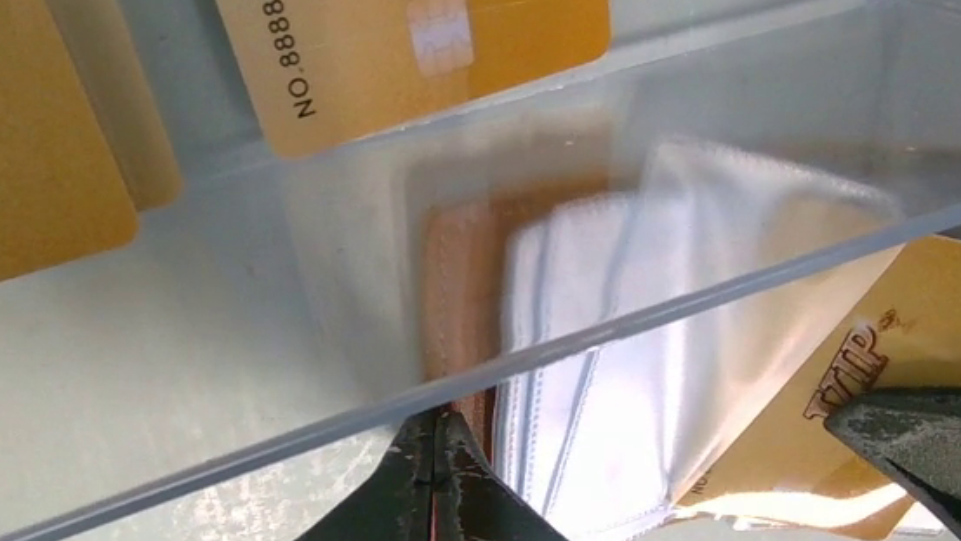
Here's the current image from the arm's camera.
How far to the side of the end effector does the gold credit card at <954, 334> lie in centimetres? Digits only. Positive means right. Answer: +10.1
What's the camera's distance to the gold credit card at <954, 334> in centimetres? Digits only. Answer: 14.4
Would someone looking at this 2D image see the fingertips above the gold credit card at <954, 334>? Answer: no
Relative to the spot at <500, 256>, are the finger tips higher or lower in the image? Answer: lower
